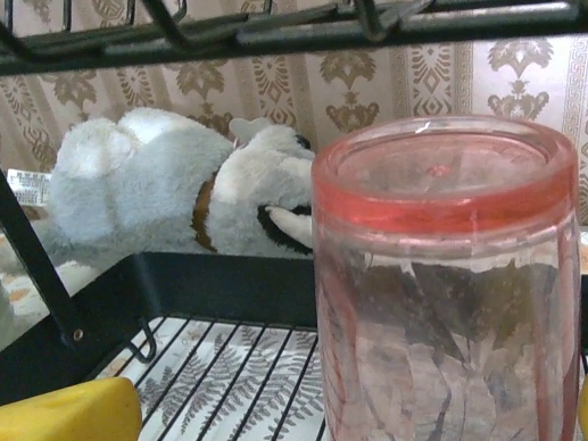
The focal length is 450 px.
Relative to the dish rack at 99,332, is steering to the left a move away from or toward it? Toward
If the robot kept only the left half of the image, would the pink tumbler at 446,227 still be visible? No
